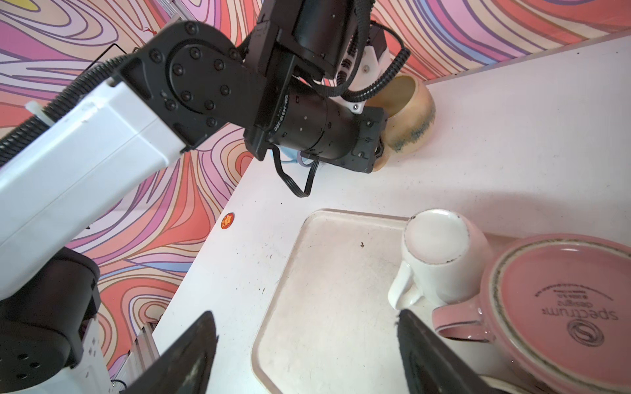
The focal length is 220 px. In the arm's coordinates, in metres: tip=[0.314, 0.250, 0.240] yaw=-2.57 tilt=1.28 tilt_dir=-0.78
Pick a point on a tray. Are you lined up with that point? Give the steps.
Tray: at (324, 307)
Where the gripper would land if it went straight down: (423, 374)
Offset right in the image ≈ -0.112 m
Offset up in the image ≈ 0.083 m
Image right, in the arm's axes = (cos(yaw), sin(yaw)) = (cos(-2.57), sin(-2.57)) = (-0.841, -0.541)
Image up, in the arm's axes = (-sin(yaw), cos(yaw)) = (0.541, -0.841)
Move = offset right × image right + offset up × image up = -0.112 × (-0.841, -0.541) + 0.083 × (0.541, -0.841) = (0.139, -0.009) m
Goal = tip + move = (0.314, 0.250) + (0.139, -0.009) = (0.453, 0.241) m
Distance to move = √(0.139² + (-0.009)²) = 0.139 m
Lined up (within 0.02 m)? 0.139 ≥ 0.02, so no
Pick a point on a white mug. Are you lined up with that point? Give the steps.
White mug: at (437, 245)
Where the gripper would land if it went straight down: (423, 374)
Offset right in the image ≈ 0.061 m
Offset up in the image ≈ 0.071 m
Image right, in the arm's axes = (cos(yaw), sin(yaw)) = (cos(-2.57), sin(-2.57)) = (-0.841, -0.541)
Image up, in the arm's axes = (-sin(yaw), cos(yaw)) = (0.541, -0.841)
Move = offset right × image right + offset up × image up = 0.061 × (-0.841, -0.541) + 0.071 × (0.541, -0.841) = (-0.013, -0.093) m
Goal = tip + move = (0.314, 0.250) + (-0.013, -0.093) = (0.301, 0.157) m
Distance to move = √((-0.013)² + (-0.093)²) = 0.094 m
Lined up (within 0.02 m)? 0.094 ≥ 0.02, so no
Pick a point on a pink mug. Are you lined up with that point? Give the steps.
Pink mug: at (560, 307)
Where the gripper would land if it went straight down: (423, 374)
Offset right in the image ≈ 0.106 m
Offset up in the image ≈ 0.014 m
Image right, in the arm's axes = (cos(yaw), sin(yaw)) = (cos(-2.57), sin(-2.57)) = (-0.841, -0.541)
Image up, in the arm's axes = (-sin(yaw), cos(yaw)) = (0.541, -0.841)
Move = offset right × image right + offset up × image up = 0.106 × (-0.841, -0.541) + 0.014 × (0.541, -0.841) = (-0.082, -0.069) m
Goal = tip + move = (0.314, 0.250) + (-0.082, -0.069) = (0.232, 0.181) m
Distance to move = √((-0.082)² + (-0.069)²) = 0.107 m
Lined up (within 0.02 m)? 0.107 ≥ 0.02, so no
